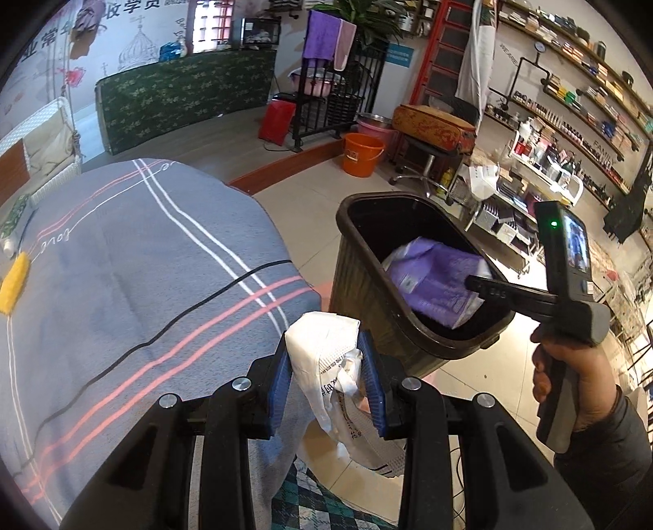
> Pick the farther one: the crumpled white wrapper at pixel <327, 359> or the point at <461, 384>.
I think the point at <461, 384>.
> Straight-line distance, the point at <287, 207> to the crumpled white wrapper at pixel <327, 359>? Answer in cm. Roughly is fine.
Roughly 130 centimetres.
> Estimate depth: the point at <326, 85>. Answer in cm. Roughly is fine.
About 131 centimetres.
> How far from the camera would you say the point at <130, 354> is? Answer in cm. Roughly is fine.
It's roughly 13 centimetres from the lens.
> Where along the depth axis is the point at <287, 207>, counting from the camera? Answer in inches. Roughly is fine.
52 inches.
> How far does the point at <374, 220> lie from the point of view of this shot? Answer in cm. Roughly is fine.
Approximately 43 centimetres.
